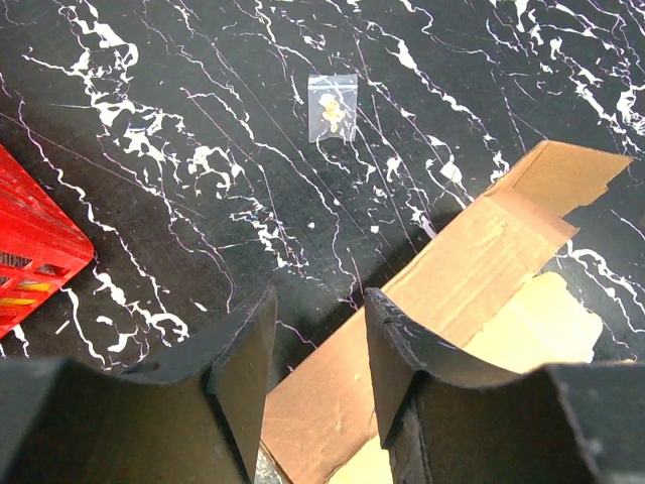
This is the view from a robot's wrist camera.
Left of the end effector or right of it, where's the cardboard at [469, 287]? Right
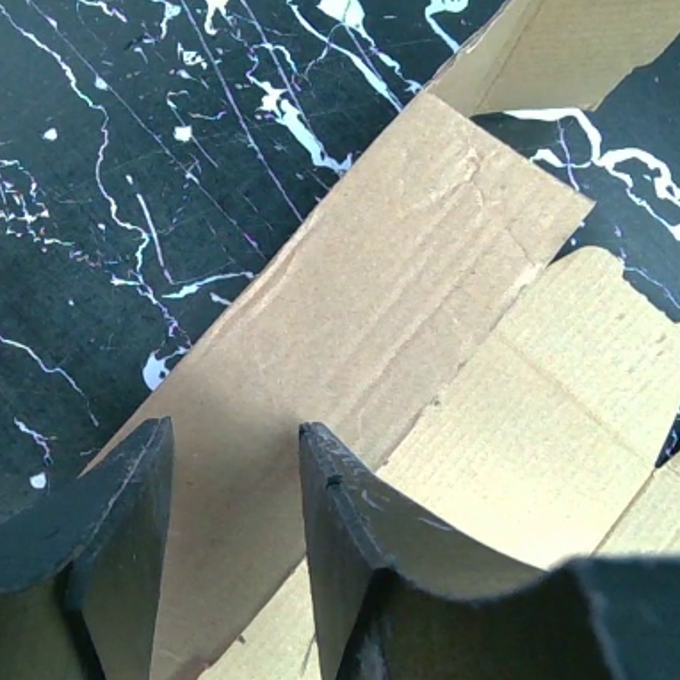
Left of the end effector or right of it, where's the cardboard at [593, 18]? Right
